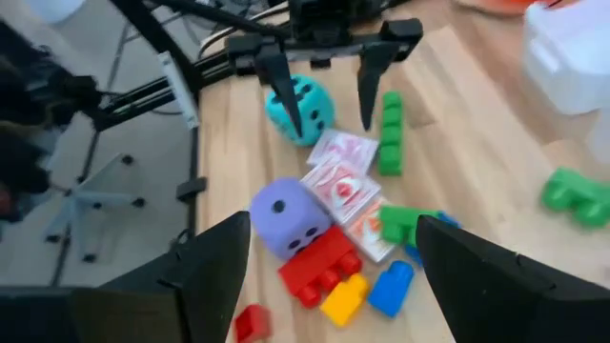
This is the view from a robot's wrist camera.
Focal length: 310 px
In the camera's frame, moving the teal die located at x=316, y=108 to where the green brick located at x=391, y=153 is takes 97mm to the right, 70mm down and 46mm back.
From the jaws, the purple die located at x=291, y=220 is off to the left as seen in the photo.
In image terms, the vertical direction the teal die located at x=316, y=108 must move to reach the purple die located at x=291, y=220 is down.
